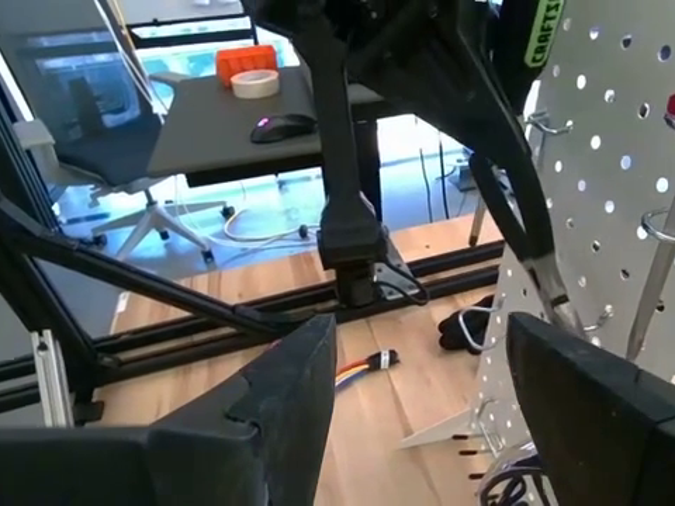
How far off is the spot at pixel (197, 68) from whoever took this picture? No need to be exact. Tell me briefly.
The distance from the camera to the spot at pixel (197, 68) is 248 centimetres.
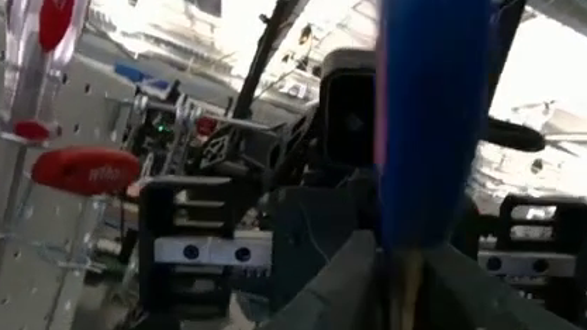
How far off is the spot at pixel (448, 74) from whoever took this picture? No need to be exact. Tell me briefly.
The distance from the camera to the spot at pixel (448, 74) is 6 centimetres.
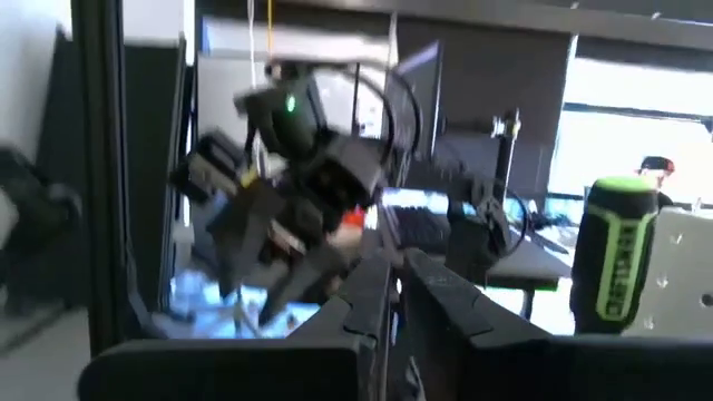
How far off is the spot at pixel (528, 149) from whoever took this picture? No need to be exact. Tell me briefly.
The distance from the camera to the spot at pixel (528, 149) is 313 centimetres.
